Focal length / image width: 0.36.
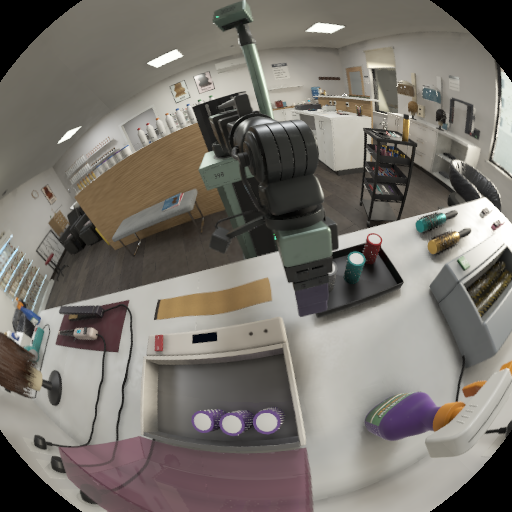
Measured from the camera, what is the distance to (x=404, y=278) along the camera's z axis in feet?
1.05

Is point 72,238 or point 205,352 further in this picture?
point 72,238

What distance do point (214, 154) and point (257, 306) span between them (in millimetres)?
604

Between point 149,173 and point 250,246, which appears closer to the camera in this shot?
point 250,246

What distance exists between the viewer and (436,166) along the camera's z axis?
175.6 centimetres

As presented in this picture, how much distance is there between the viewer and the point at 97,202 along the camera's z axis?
1.85 metres

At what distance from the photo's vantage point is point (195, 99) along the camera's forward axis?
351.6 cm

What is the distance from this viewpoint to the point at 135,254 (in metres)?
2.20

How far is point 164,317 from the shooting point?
40.3 centimetres

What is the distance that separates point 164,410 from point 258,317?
27.7 centimetres

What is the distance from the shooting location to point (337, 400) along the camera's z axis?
0.22 meters

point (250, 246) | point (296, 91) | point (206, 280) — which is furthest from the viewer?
point (296, 91)

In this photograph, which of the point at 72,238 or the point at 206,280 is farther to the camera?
the point at 72,238

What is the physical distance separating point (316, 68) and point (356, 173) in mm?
3995

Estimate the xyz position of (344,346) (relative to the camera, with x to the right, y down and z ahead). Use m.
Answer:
(0.156, 0.160, 0.277)

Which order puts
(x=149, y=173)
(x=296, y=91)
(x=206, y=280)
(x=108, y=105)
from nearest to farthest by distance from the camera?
(x=206, y=280)
(x=149, y=173)
(x=108, y=105)
(x=296, y=91)

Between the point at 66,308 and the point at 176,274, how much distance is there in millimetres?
1325

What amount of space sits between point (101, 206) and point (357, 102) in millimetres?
3912

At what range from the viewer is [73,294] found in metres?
2.05

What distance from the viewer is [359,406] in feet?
0.65

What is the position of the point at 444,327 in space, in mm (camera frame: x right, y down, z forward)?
(383, 145, 218)

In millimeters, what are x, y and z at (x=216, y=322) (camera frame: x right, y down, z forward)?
(-83, 140, 370)

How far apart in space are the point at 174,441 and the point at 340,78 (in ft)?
22.04
